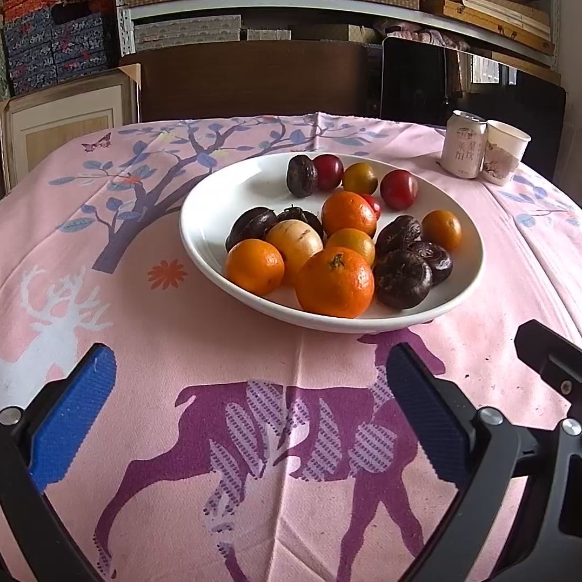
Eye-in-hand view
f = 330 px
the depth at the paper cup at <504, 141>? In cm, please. 33.9
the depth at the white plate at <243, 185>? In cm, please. 33.0
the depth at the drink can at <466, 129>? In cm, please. 36.0
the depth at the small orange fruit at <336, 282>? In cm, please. 17.1
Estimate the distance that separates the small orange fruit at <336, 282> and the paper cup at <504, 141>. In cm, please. 38.8
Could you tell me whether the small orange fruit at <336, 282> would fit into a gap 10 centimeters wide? Yes
